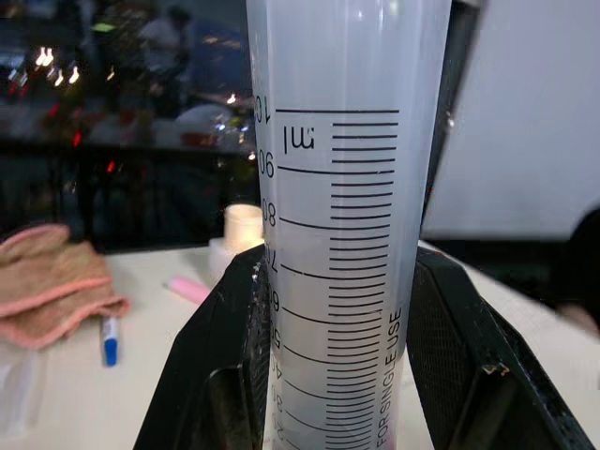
Operator: I'd like the distance from the camera to point (342, 267). Report lengths in cm. A rough figure will do.
Robot: 7 centimeters
Operator: Checking: how far is point (280, 202) from my camera right now, in cm? A rough figure will do.
Robot: 7 centimeters
Operator: From this vantage point, how far off is point (372, 182), in cm? A rough figure will do.
Robot: 7 centimeters
Operator: Camera distance of point (226, 324), in cm? A rough figure will do.
Robot: 7 centimeters
